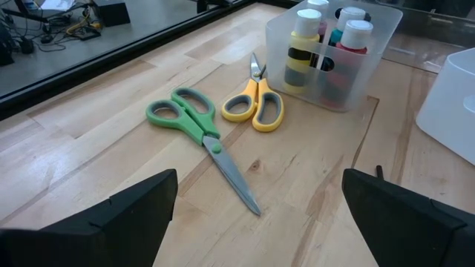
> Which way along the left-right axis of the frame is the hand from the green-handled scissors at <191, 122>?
Right.
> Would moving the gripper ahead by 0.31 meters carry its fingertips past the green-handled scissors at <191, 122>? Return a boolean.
True
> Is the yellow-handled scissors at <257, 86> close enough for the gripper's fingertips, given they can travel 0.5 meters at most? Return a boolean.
True
